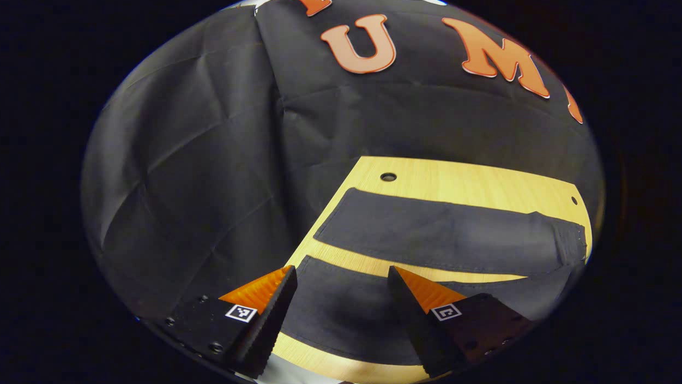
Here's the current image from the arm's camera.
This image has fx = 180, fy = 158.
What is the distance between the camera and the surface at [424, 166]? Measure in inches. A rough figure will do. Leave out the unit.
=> 24
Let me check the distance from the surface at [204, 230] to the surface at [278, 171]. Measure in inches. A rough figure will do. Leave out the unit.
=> 18
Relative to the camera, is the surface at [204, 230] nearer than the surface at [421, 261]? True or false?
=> false
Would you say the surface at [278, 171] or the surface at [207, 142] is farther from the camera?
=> surface at [278, 171]
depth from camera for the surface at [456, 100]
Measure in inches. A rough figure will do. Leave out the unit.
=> 17
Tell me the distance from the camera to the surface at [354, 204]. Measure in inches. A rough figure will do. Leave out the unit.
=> 19
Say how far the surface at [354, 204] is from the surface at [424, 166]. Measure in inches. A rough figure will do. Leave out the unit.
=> 14
